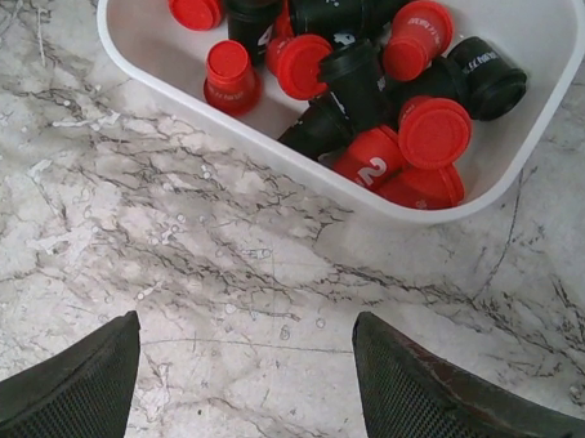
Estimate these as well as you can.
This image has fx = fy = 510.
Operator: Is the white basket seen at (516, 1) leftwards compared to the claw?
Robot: no
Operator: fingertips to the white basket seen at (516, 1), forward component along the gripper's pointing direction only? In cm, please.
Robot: 21.4
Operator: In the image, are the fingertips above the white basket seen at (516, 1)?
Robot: no
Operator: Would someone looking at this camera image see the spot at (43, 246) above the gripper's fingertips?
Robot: yes
